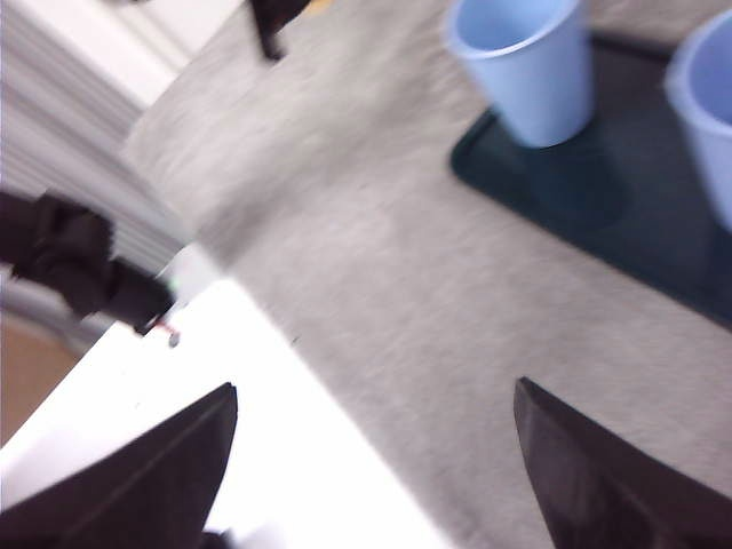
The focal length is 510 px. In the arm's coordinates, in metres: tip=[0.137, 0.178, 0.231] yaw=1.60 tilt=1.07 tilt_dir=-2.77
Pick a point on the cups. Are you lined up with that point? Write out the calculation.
Cups: at (526, 63)
Where the gripper would land if lowered vertically: (583, 525)
Error right in the picture ≈ 0.041 m (as if seen from straight overhead; perspective puts the point's pixel left of the landing spot)
Error up in the picture ≈ 0.235 m
Picture right, in the arm's axes = (cos(yaw), sin(yaw)) = (cos(1.60), sin(1.60)) = (-0.029, 1.000)
Picture up, in the arm's axes = (-sin(yaw), cos(yaw)) = (-1.000, -0.029)
Move = error right * picture right + error up * picture up = 0.041 * (-0.029, 1.000) + 0.235 * (-1.000, -0.029) = (-0.236, 0.034) m
Target = tip + move = (0.137, 0.178) + (-0.236, 0.034) = (-0.099, 0.212) m
Distance to move = sqrt((-0.236)^2 + 0.034^2) = 0.238 m
Lined up (within 0.02 m)? 0.238 >= 0.02, so no
